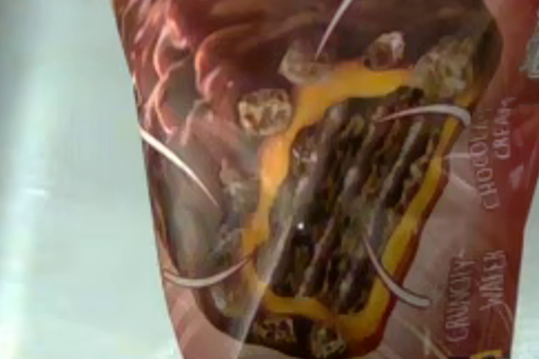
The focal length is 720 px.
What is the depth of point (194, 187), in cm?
7.0
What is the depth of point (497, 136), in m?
0.07
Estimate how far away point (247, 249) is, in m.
0.07
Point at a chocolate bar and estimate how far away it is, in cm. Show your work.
Pixel: (311, 65)
Endpoints: (140, 108), (498, 35)
Apparent size = √((498 − 140)² + (108 − 35)²) = 365 px
Physical size ≈ 3.5 cm
Depth = focal length × physical size ÷ apparent size = 720 × 3.5 ÷ 365 = 6.9 cm
